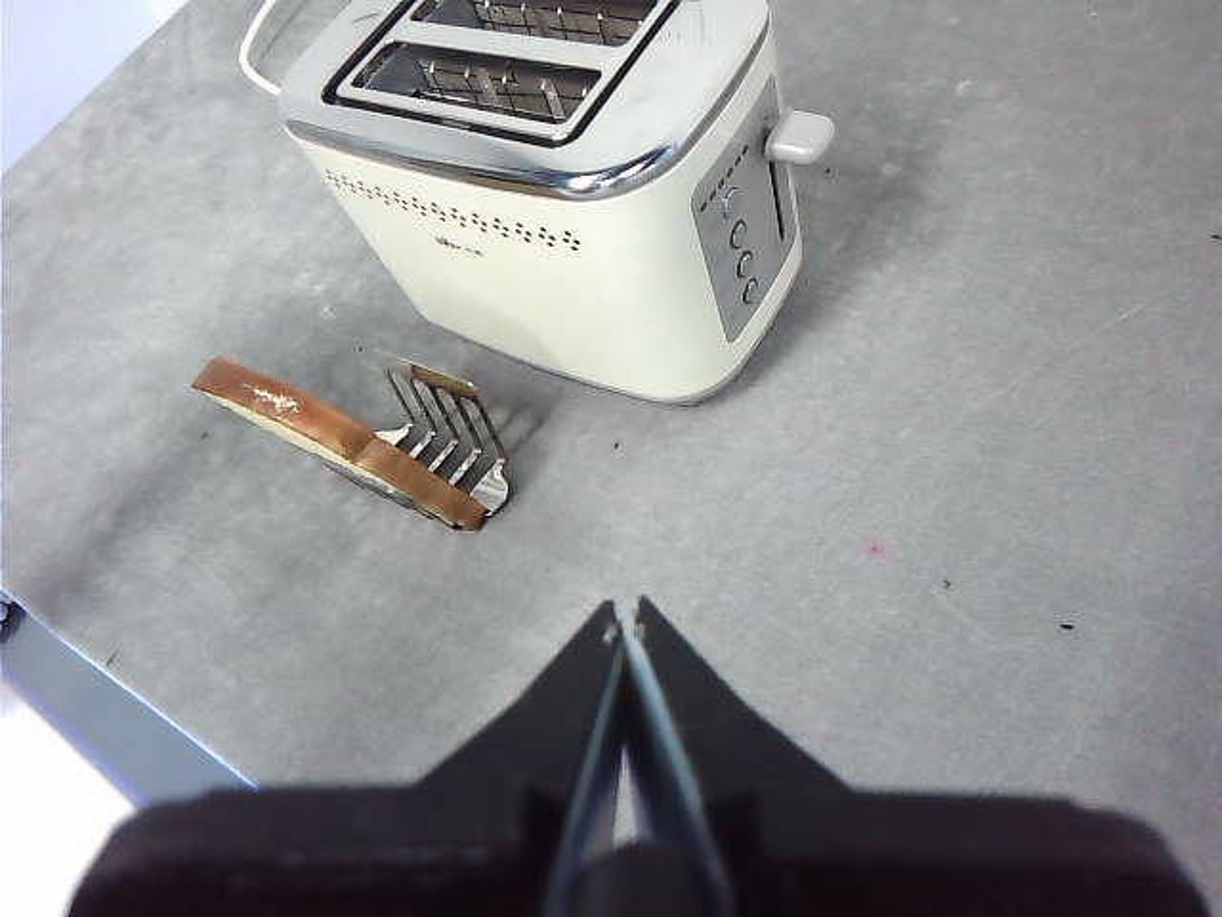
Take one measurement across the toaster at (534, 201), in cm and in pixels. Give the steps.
Real size: about 24.8 cm
Edge pixels: (338, 201), (795, 201)
Apparent size = 795 - 338 = 457 px
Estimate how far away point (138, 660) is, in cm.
51.4
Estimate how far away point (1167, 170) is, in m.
0.497
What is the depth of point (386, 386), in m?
0.575
